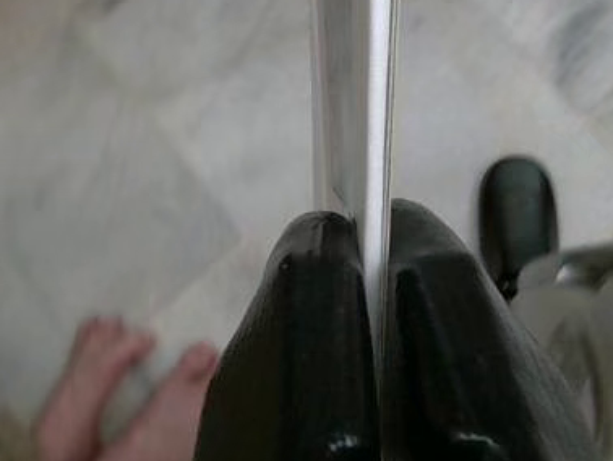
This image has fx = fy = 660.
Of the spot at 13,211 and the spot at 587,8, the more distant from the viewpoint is the spot at 13,211.
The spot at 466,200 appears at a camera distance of 632 mm.
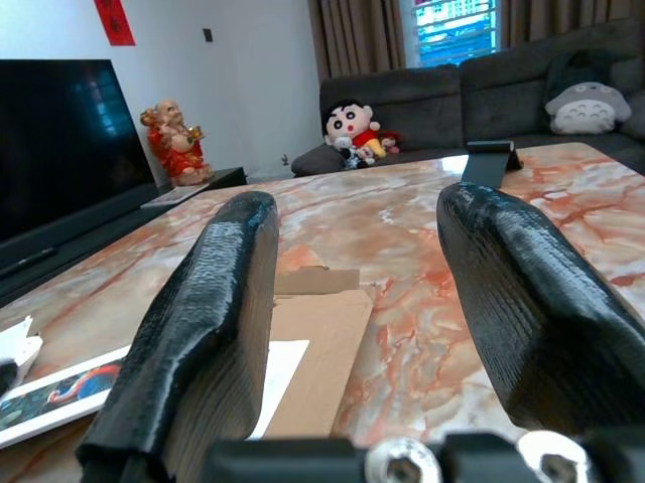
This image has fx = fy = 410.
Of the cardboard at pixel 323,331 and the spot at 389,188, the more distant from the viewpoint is the spot at 389,188.
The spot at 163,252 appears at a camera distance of 678 mm.
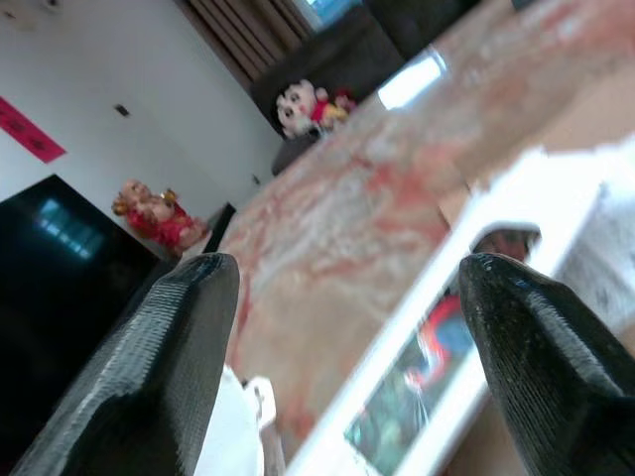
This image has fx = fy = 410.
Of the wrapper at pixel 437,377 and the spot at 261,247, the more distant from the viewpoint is the spot at 261,247.
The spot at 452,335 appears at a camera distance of 189 mm.
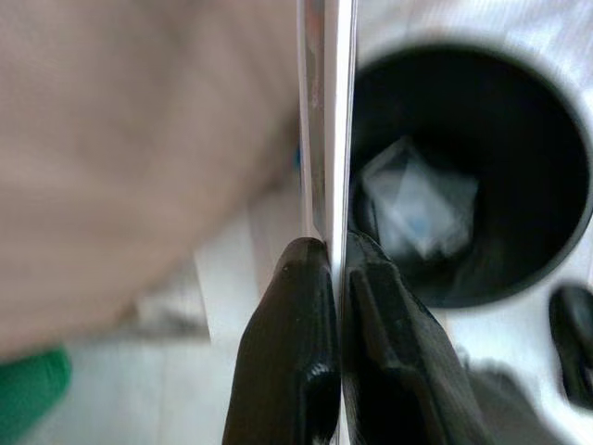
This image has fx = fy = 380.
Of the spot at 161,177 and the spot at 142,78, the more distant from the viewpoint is the spot at 161,177.
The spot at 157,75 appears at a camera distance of 287 mm.
